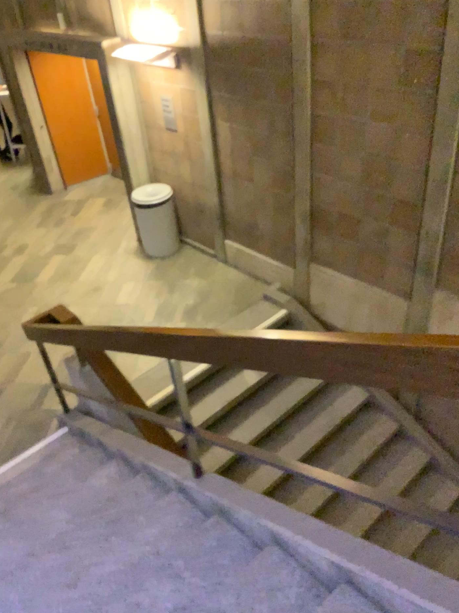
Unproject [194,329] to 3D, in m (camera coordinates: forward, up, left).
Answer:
(1.86, -0.08, 0.12)

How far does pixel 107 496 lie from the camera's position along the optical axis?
2.77 metres

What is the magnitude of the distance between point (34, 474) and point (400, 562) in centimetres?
258

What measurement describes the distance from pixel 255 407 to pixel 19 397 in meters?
2.01

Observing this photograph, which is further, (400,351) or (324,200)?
(324,200)

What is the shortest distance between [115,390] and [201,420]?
939mm

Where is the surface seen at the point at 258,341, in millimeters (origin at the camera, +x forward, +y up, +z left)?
(1501, -99, -81)

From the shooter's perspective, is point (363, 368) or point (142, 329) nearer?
point (363, 368)

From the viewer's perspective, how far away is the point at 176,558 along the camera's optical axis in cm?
210

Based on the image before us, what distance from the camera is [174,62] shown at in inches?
196

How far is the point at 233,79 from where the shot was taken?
15.1 ft

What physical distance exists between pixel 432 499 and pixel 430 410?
0.79 m

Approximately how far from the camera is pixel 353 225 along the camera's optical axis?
4351 mm

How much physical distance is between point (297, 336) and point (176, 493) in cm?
153

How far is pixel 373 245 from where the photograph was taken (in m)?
4.28

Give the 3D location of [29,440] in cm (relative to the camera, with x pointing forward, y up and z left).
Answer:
(401, -101, 152)

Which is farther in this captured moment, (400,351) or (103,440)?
(103,440)

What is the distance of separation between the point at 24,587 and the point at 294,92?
3.70m

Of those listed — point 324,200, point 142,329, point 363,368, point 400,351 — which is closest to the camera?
point 400,351

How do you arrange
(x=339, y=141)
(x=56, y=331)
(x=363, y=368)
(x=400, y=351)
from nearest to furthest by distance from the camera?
1. (x=400, y=351)
2. (x=363, y=368)
3. (x=56, y=331)
4. (x=339, y=141)

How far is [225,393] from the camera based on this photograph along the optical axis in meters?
4.48

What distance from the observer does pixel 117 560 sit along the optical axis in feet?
7.36

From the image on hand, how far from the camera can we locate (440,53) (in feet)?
10.5
